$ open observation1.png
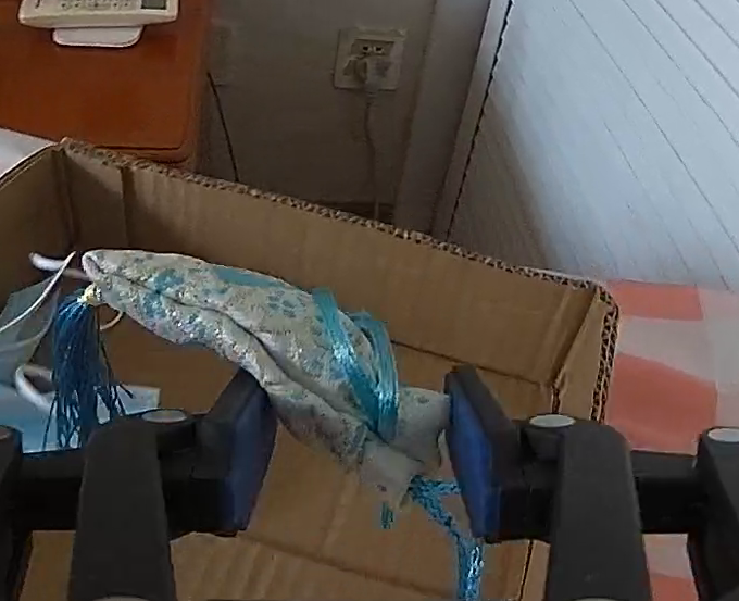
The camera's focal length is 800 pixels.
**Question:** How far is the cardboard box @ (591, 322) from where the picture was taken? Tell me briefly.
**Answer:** The depth of the cardboard box @ (591, 322) is 0.320 m.

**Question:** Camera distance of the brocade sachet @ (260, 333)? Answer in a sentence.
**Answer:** The range from the camera to the brocade sachet @ (260, 333) is 0.130 m.

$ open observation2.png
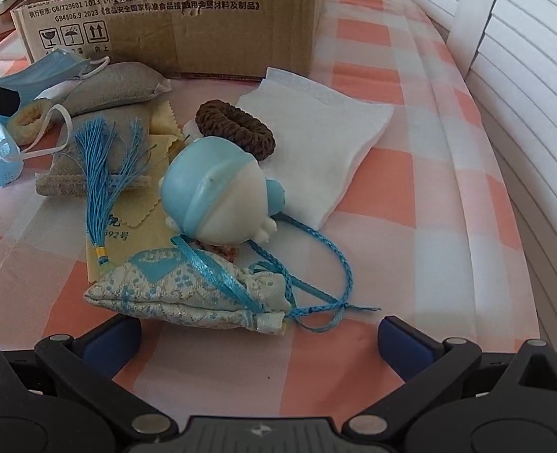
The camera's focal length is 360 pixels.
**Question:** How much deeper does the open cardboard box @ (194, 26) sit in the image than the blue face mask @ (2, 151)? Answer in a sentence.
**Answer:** From the camera, the open cardboard box @ (194, 26) is more distant than the blue face mask @ (2, 151) by 0.051 m.

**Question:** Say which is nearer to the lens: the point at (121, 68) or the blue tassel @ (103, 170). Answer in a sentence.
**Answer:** The point at (121, 68) and the blue tassel @ (103, 170) differ in depth, and the closer of them is the blue tassel @ (103, 170).

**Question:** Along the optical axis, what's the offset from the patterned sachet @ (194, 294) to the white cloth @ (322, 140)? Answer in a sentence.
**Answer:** Along the viewing axis, the white cloth @ (322, 140) lies beyond the patterned sachet @ (194, 294) by 0.085 m.

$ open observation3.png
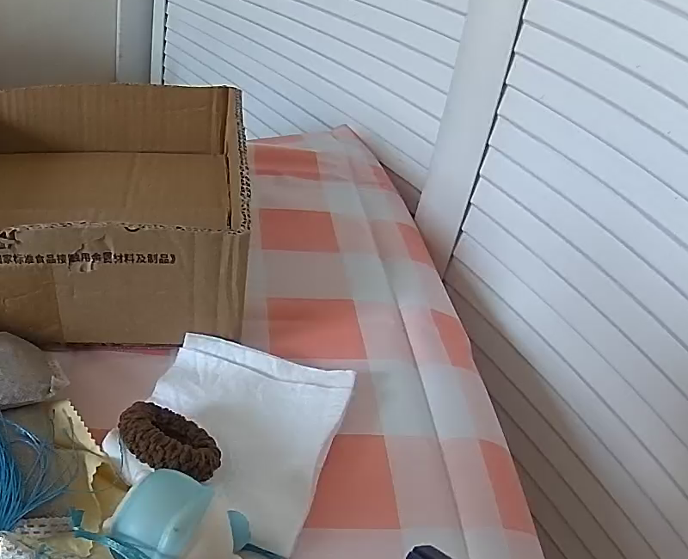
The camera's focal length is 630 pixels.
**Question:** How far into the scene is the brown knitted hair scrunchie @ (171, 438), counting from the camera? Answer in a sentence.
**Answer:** Measured from the camera, the brown knitted hair scrunchie @ (171, 438) is 0.280 m away.

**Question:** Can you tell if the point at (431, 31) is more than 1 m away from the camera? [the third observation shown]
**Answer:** Nope

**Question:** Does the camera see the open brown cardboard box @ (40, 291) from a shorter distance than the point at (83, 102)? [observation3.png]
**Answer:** Yep

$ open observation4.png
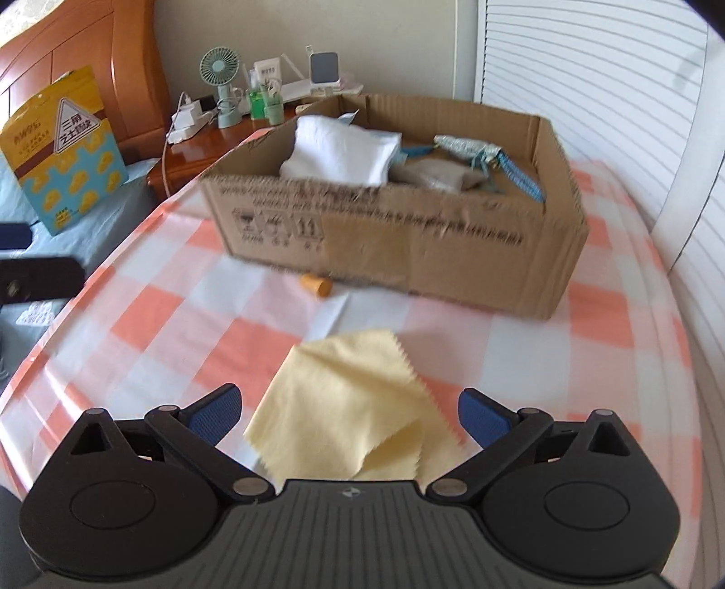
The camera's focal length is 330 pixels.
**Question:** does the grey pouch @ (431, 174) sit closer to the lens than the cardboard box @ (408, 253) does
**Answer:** Nope

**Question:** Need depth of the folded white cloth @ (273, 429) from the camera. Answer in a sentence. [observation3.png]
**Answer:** The camera sees the folded white cloth @ (273, 429) at a depth of 0.308 m.

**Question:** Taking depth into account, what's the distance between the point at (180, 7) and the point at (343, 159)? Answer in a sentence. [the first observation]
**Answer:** The straight-line distance between the point at (180, 7) and the point at (343, 159) is 0.490 m.

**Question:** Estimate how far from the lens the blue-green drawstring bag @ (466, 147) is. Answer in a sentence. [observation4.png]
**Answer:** Measured from the camera, the blue-green drawstring bag @ (466, 147) is 0.305 m away.

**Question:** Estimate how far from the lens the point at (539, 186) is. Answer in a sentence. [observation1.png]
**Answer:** In camera coordinates, the point at (539, 186) has a depth of 0.851 m.

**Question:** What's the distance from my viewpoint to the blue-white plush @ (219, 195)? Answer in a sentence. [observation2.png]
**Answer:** Looking through the camera, the blue-white plush @ (219, 195) is about 0.155 m away.

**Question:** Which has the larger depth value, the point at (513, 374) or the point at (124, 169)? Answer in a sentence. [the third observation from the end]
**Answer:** Comparing the point at (124, 169) and the point at (513, 374), the more distant object is the point at (124, 169).

